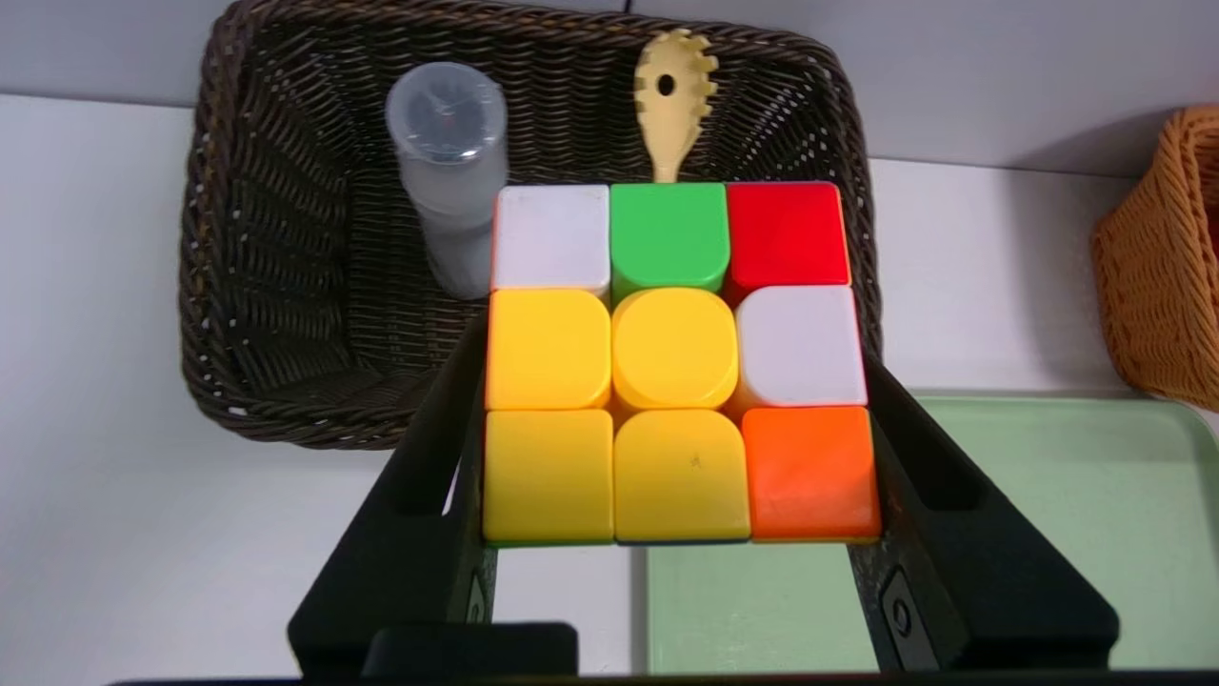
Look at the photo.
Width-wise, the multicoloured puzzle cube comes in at 6.1 centimeters.
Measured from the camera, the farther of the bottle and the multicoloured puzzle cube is the bottle.
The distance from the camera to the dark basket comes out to 27.9 centimeters.
